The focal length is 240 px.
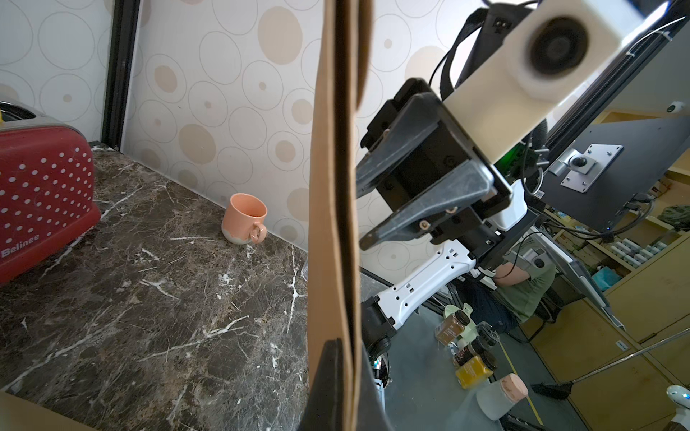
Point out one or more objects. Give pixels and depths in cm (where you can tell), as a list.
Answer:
- red dotted toaster (41, 194)
- peach mug (247, 219): 56.0 cm

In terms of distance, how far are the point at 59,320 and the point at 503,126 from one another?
550mm

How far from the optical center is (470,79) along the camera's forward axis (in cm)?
14.0

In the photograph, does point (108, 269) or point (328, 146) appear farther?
point (108, 269)

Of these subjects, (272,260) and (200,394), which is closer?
(200,394)

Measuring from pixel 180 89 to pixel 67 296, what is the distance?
0.497 m

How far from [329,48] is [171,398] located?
449mm

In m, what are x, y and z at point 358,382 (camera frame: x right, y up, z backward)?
(0.005, -0.042, -0.065)

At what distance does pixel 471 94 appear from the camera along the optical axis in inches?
5.68

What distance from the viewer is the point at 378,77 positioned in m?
0.587

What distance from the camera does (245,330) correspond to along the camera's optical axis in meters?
0.454

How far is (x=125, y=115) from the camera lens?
0.654 m

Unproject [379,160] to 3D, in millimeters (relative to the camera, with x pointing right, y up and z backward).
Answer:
(19, 27, -125)

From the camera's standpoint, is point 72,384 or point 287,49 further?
point 287,49

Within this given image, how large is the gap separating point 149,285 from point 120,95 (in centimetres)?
50.1

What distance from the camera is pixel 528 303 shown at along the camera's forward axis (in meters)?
1.477

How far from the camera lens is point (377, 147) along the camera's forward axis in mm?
130

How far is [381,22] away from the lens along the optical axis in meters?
0.543
